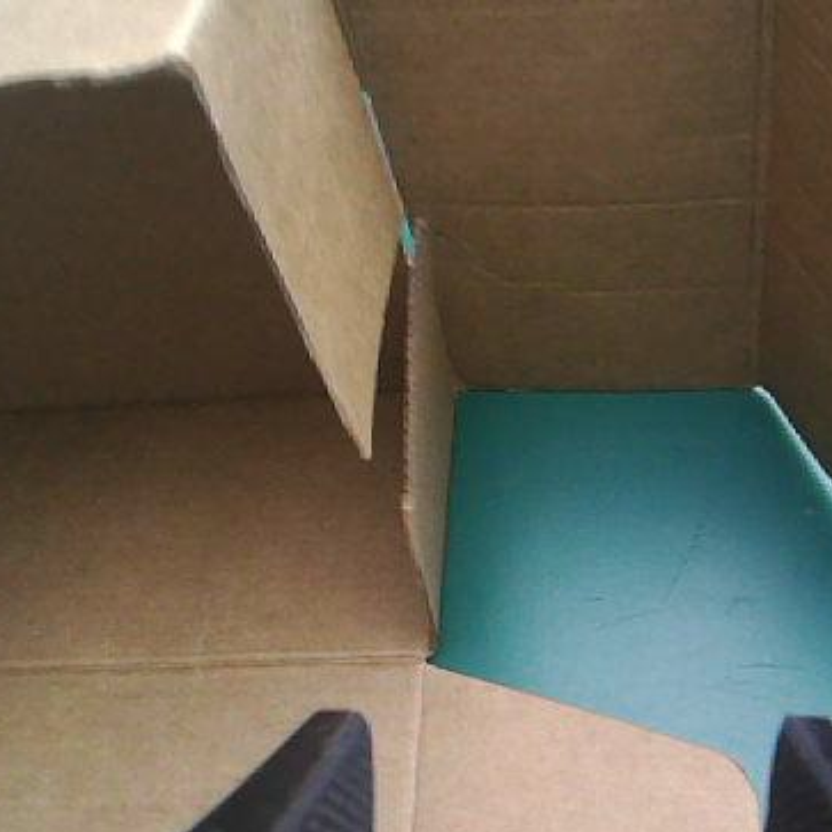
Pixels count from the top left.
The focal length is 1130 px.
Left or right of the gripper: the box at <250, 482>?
Left, judging by the image.
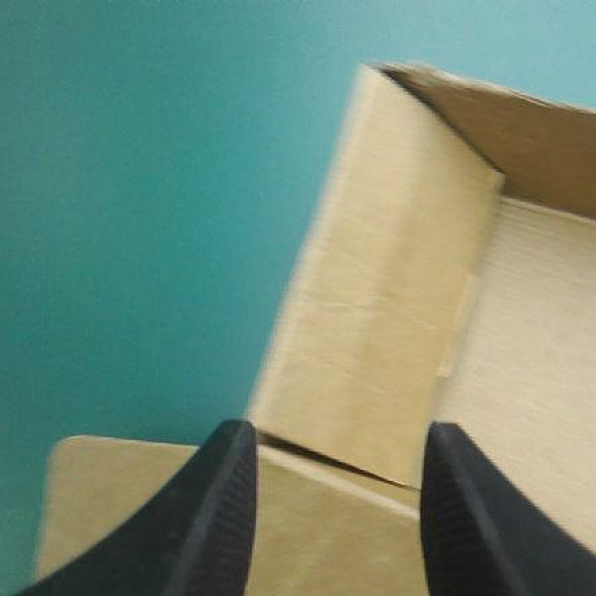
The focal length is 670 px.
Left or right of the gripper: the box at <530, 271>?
Right, judging by the image.
